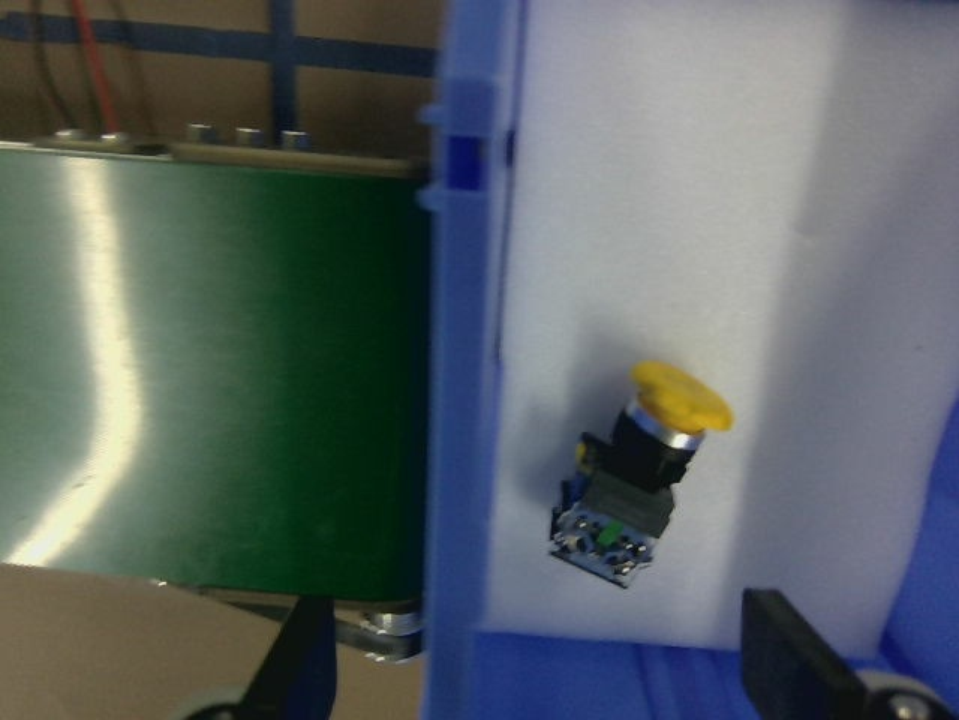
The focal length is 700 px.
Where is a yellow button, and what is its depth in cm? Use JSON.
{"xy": [691, 408], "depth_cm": 23.5}
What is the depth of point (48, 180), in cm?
21.0
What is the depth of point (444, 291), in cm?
14.6
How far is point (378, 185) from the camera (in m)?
0.205
